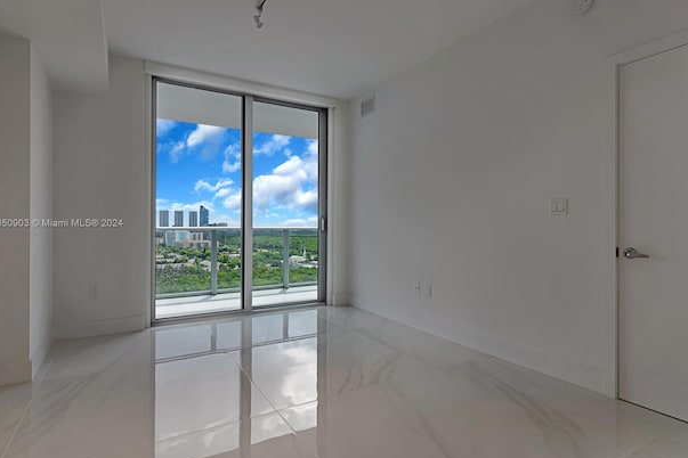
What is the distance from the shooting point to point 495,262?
301 centimetres

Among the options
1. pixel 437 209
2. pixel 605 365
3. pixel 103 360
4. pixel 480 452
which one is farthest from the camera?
pixel 437 209

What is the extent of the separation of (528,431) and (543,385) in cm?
67

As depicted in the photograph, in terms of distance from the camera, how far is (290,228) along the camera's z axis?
16.1ft

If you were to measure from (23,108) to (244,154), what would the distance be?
6.94 ft

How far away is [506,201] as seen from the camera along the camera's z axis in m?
2.92

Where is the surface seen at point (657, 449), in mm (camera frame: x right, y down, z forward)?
(1474, 1036, 1770)

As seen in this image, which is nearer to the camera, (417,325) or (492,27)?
(492,27)

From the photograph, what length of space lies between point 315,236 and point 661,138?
11.9ft

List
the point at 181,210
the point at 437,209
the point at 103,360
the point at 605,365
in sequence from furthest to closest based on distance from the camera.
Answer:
the point at 181,210
the point at 437,209
the point at 103,360
the point at 605,365

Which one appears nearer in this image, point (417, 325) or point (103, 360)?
point (103, 360)

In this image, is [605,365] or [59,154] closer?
[605,365]

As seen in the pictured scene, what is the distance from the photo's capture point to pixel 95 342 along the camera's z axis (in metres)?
3.27

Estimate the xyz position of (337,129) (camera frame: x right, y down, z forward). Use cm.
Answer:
(-9, -129, 477)

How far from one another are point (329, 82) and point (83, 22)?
2.41m

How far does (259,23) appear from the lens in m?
2.78

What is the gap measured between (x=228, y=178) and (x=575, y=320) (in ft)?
12.0

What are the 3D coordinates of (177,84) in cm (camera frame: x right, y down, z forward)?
(-179, -155, 396)

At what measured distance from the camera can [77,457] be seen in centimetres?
168

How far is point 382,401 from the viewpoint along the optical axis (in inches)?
87.4

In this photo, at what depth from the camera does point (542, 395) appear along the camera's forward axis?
2.31 m

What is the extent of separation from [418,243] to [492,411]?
1879 mm

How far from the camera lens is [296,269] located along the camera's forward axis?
5.14 m
